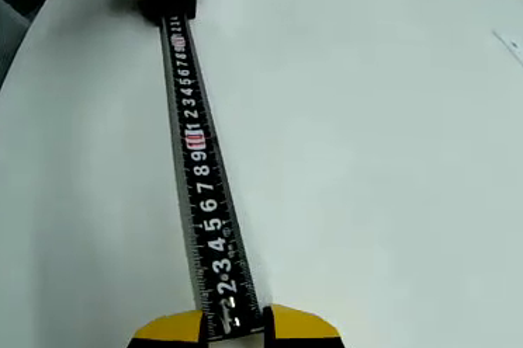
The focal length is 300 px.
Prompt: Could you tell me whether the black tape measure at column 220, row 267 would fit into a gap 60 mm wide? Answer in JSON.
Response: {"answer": true}

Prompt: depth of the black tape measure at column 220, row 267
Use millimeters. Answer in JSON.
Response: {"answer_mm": 125}

